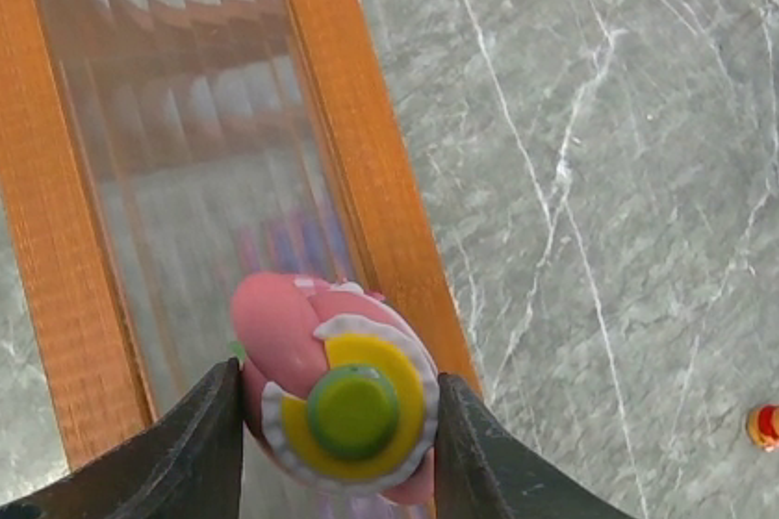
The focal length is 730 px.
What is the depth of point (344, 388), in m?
0.131
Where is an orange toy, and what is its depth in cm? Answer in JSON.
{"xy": [776, 425], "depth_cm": 54.3}
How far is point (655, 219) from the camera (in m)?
0.585
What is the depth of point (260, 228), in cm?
19.8
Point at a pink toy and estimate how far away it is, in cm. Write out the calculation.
Pixel: (344, 393)
Opposite edges: (326, 491), (339, 284)
Span in pixels = sqrt((339 - 326)**2 + (491 - 284)**2) = 207 px
True span ~ 3.9 cm
Distance from the camera = focal length * true span / span in pixels = 730 * 3.9 / 207 = 13.8 cm
